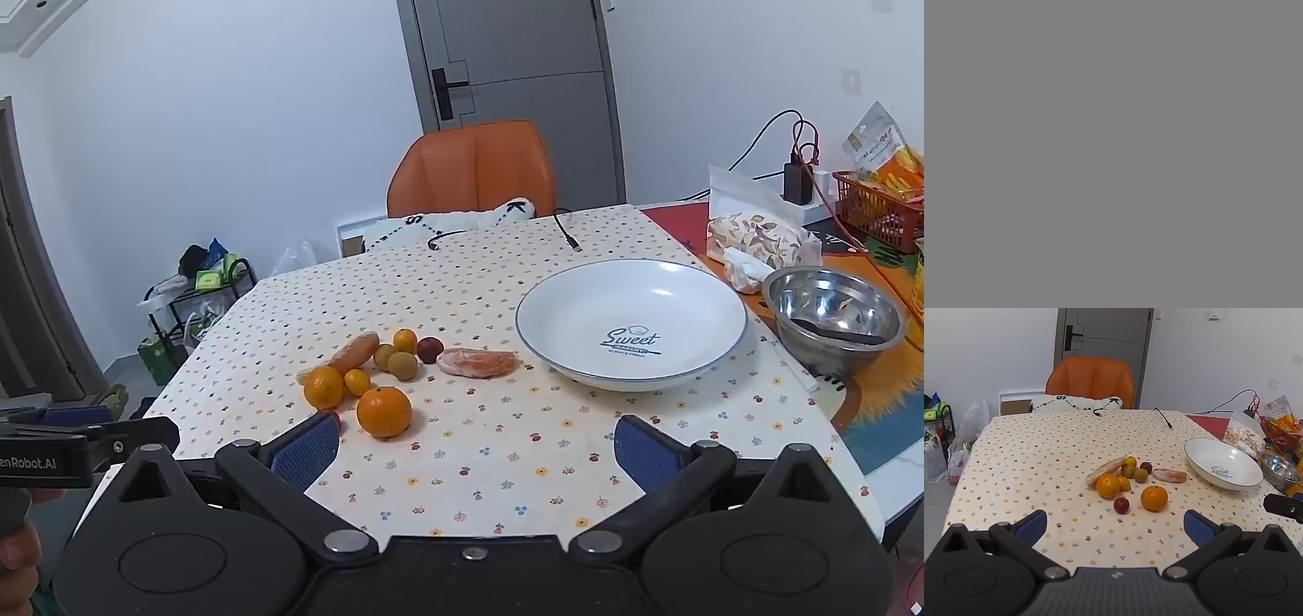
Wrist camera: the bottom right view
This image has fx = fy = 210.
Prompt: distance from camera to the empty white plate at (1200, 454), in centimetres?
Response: roughly 48.4 centimetres

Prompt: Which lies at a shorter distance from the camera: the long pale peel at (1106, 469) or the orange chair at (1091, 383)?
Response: the long pale peel

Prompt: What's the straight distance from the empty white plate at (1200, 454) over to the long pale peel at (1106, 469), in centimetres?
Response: roughly 26.0 centimetres

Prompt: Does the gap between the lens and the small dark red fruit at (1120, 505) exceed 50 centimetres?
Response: no

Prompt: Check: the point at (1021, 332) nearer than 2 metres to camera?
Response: yes

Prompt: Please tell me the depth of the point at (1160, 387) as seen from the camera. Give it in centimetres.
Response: roughly 171.3 centimetres

